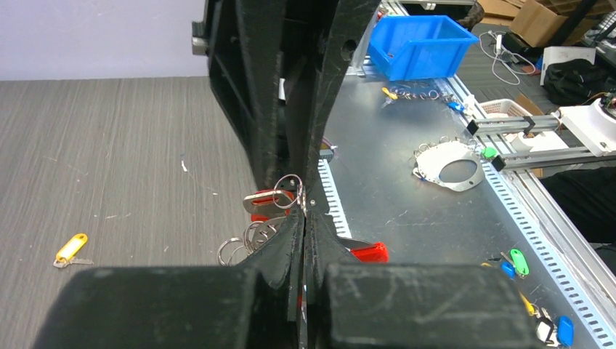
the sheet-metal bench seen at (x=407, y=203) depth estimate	60.5 cm
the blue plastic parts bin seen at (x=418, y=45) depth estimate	76.5 cm
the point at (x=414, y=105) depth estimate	79.3 cm
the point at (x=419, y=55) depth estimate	79.2 cm
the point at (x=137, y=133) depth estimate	63.7 cm
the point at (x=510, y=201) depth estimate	63.9 cm
